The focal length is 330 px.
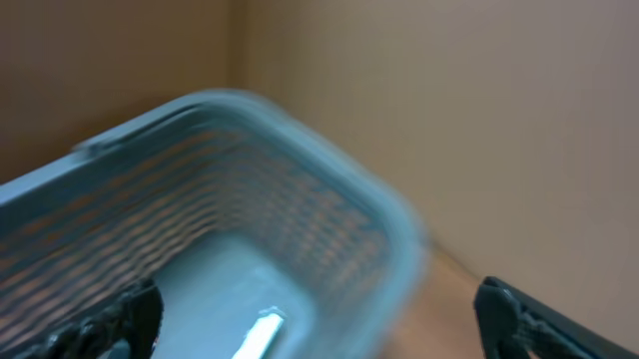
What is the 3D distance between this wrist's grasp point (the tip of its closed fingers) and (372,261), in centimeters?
25.6

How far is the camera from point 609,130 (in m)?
0.372

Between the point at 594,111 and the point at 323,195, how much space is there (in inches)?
12.96

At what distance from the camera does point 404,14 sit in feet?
1.474

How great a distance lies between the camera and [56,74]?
38.5 cm

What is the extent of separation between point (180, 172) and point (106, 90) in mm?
183

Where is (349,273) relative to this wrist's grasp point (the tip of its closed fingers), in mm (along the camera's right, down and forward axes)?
(36, 79, 298)

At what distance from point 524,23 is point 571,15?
4.3 centimetres

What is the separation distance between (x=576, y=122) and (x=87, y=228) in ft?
1.831

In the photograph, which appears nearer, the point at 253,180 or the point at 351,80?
the point at 253,180

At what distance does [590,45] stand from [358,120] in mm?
338

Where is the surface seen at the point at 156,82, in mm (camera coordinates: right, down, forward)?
(-255, -152, 499)

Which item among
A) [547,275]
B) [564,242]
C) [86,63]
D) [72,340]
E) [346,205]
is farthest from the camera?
[547,275]

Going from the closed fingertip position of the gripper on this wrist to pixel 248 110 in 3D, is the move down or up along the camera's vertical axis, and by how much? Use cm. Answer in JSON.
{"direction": "up", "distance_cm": 11.1}

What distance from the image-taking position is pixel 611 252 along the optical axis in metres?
0.439

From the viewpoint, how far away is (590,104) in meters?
0.371

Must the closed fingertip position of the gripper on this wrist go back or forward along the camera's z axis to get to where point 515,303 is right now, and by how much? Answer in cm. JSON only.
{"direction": "back", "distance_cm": 1.8}

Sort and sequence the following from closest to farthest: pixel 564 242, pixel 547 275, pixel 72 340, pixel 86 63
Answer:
pixel 72 340 < pixel 86 63 < pixel 564 242 < pixel 547 275

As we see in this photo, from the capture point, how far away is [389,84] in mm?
521

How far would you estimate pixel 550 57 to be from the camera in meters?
0.373

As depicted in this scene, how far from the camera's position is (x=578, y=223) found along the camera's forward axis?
446 mm

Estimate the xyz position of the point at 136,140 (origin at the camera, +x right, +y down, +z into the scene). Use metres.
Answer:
(-0.178, -0.039, 0.312)

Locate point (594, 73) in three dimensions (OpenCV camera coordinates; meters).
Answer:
(0.303, -0.119, 0.355)

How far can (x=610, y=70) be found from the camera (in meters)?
0.345

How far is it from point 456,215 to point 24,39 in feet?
2.099

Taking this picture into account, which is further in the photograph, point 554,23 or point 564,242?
point 564,242

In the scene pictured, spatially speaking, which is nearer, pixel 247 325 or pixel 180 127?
pixel 180 127
